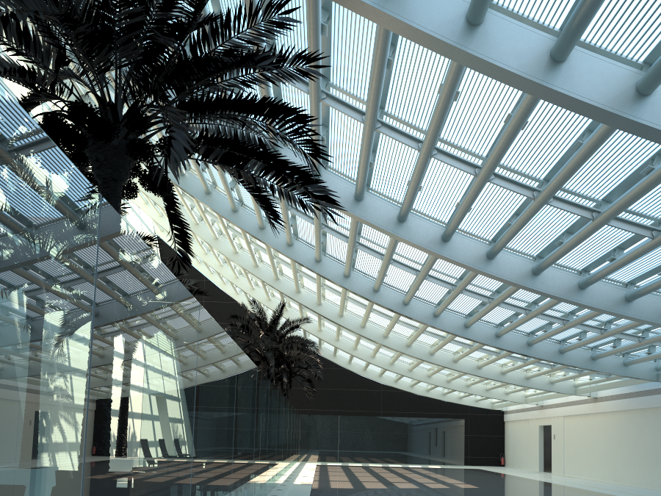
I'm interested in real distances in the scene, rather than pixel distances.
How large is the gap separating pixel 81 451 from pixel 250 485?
26.7ft

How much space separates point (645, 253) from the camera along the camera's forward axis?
1036 cm

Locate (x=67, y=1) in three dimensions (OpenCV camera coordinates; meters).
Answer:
(-2.63, -2.41, 7.06)

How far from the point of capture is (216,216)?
22.7 meters

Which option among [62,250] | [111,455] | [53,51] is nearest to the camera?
[62,250]

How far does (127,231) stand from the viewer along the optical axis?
13.5 ft

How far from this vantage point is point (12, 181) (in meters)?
2.64

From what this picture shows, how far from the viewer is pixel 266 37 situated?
23.1ft

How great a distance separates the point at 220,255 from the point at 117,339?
27.9 metres

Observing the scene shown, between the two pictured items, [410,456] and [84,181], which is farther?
[410,456]

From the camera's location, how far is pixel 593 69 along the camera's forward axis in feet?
23.4

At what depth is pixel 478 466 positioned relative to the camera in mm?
33860

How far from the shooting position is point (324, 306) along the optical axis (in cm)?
2493

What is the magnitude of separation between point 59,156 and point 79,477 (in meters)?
1.58

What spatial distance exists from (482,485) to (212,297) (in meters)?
22.1

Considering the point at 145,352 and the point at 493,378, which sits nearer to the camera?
the point at 145,352

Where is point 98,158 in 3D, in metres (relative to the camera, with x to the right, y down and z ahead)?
(-2.49, -0.94, 7.26)

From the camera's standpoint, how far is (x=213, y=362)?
7122 mm

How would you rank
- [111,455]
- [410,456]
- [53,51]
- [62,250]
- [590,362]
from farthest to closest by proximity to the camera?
[410,456] > [590,362] > [53,51] > [111,455] > [62,250]

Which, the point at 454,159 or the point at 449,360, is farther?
the point at 449,360

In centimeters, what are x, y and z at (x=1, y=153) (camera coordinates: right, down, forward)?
(-125, -35, 257)

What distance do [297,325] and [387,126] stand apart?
14978 millimetres

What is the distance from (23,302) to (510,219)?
33.7 feet
